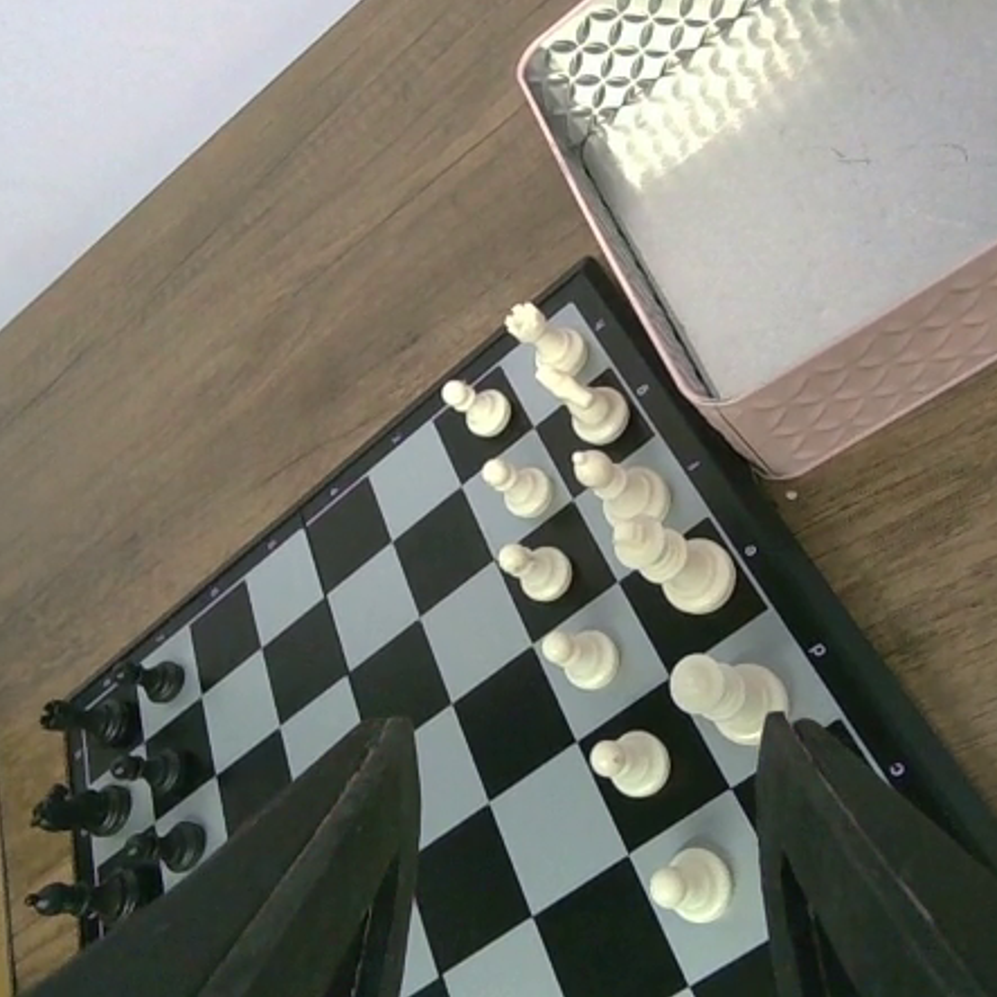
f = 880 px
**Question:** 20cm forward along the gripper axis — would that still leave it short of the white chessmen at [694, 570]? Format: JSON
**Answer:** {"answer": false}

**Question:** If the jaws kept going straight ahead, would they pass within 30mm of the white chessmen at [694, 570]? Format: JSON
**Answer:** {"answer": false}

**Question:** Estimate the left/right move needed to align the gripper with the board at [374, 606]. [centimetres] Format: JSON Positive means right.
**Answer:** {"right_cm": -6.9}

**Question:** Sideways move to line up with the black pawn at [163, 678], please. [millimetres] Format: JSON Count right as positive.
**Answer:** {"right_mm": -154}

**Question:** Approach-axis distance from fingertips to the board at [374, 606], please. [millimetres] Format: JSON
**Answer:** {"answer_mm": 170}

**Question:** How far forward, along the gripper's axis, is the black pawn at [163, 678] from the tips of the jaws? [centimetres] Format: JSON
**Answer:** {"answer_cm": 18.2}

